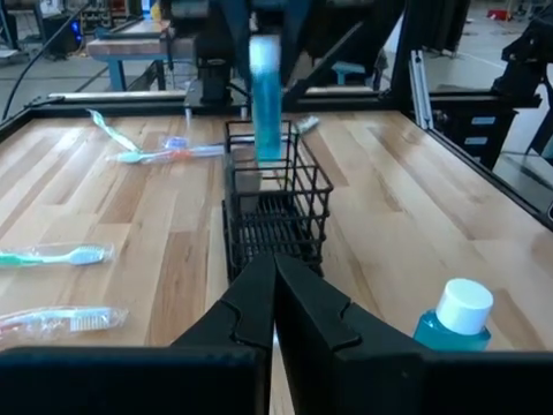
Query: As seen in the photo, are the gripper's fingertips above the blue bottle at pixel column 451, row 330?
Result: Yes.
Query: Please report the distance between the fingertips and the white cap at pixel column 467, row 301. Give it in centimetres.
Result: It's 13.4 cm.
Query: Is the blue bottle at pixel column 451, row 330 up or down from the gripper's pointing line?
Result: Move the gripper down.
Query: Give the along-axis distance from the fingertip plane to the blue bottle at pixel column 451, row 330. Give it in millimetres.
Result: Roughly 65 mm ahead of the tips.
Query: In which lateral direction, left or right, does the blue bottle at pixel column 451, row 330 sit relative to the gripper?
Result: I'm going with right.
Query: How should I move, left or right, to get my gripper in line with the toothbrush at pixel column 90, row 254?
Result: That's left.
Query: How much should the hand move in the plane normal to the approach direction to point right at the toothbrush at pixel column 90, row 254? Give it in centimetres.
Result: It's 15.3 cm left and 10.7 cm down.
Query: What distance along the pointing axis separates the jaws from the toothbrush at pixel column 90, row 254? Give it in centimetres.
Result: Roughly 22.7 cm.
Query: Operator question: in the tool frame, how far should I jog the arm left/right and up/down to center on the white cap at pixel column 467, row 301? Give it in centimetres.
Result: Shift 10.5 cm right and 5.1 cm down.
